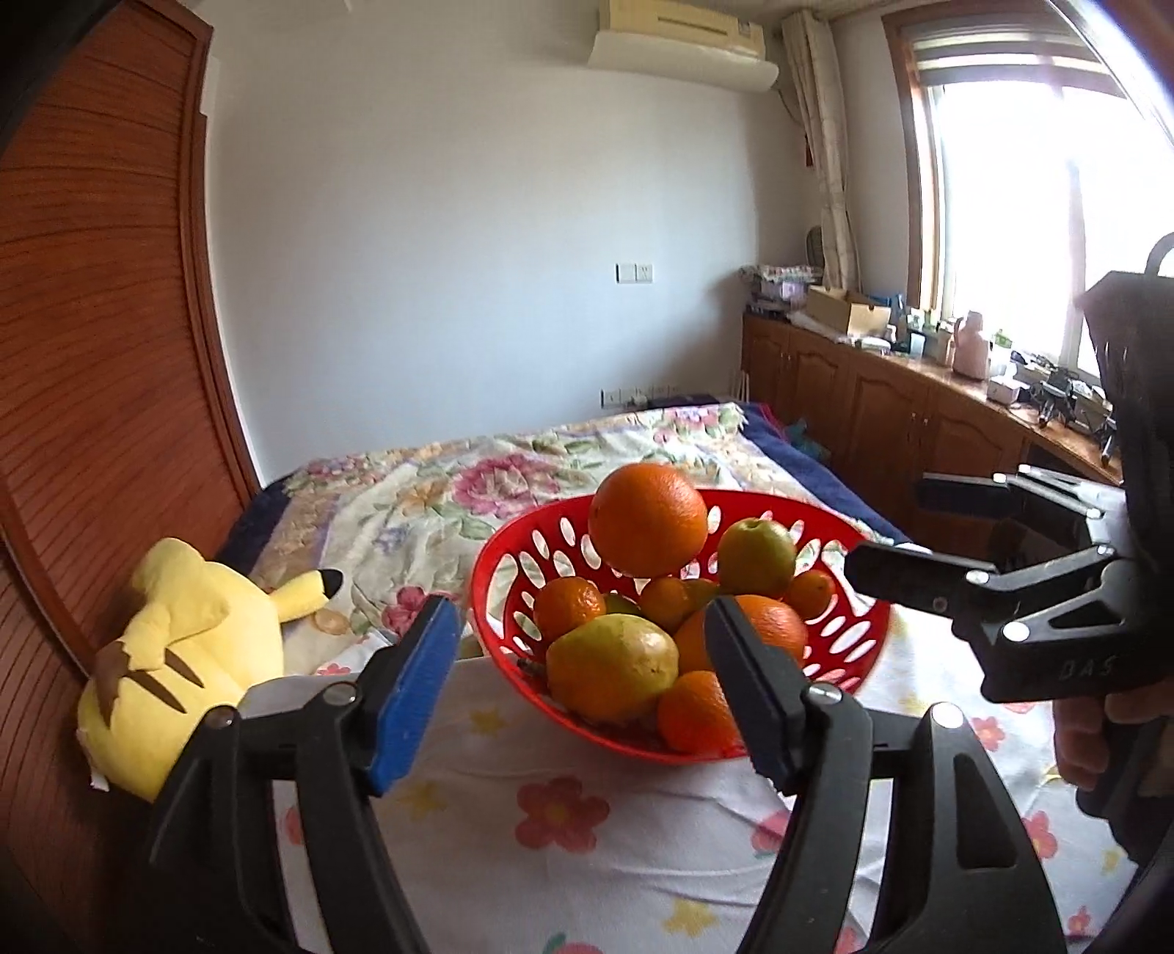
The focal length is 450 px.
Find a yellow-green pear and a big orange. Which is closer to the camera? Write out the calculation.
Yellow-green pear: at (612, 665), depth ≈ 20.6 cm
Big orange: at (649, 519), depth ≈ 28.2 cm
Depths: 20.6 < 28.2
Closer: yellow-green pear
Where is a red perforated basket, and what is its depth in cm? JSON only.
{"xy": [513, 544], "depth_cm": 28.6}
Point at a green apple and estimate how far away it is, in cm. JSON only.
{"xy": [756, 555], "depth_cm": 27.1}
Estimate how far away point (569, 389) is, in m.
2.09
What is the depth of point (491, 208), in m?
1.60
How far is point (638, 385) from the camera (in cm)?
215.4
